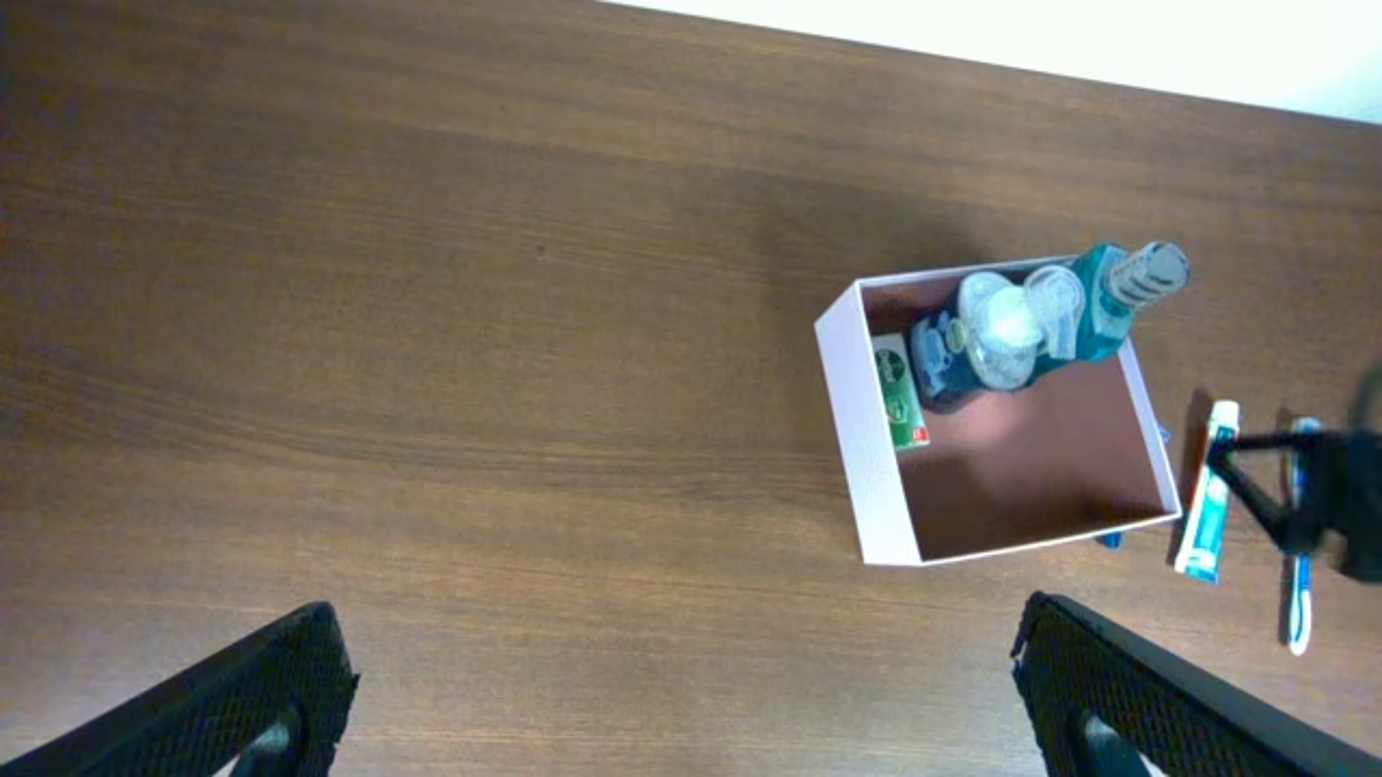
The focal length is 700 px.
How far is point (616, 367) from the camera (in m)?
0.534
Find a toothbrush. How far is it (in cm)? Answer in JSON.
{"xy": [1298, 622], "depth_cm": 55.0}
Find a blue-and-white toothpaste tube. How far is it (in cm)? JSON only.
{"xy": [1206, 519], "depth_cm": 55.1}
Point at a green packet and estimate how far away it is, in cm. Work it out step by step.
Location: (890, 346)
Endpoints: (885, 336), (913, 447)
Apparent size = sqrt((913 - 885)^2 + (447 - 336)^2) = 114 px
Actual size: about 8.6 cm
Distance from the camera = focal length * actual size / apparent size = 700 * 8.6 / 114 = 52.8 cm
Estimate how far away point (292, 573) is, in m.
0.473
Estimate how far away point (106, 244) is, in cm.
50.9
